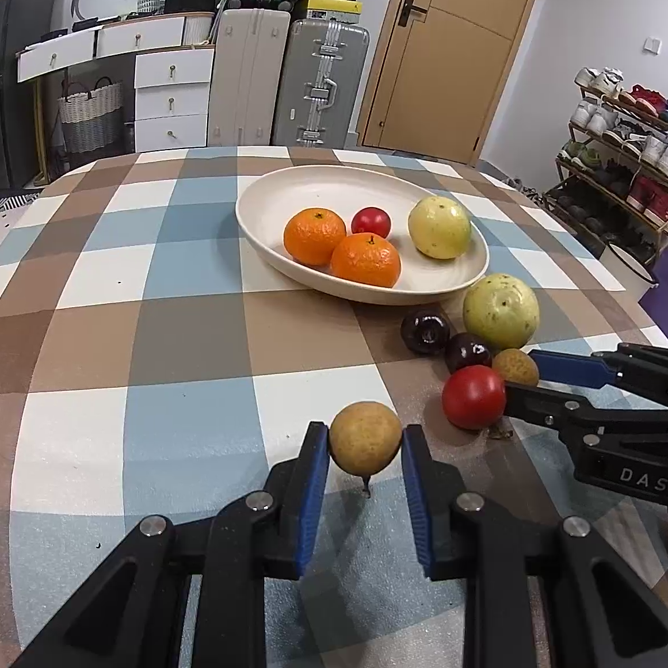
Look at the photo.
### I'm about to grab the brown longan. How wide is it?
I'd say 0.024 metres.

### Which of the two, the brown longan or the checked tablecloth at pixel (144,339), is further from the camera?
Probably the checked tablecloth.

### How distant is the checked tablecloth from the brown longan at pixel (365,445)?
Approximately 0.137 metres.

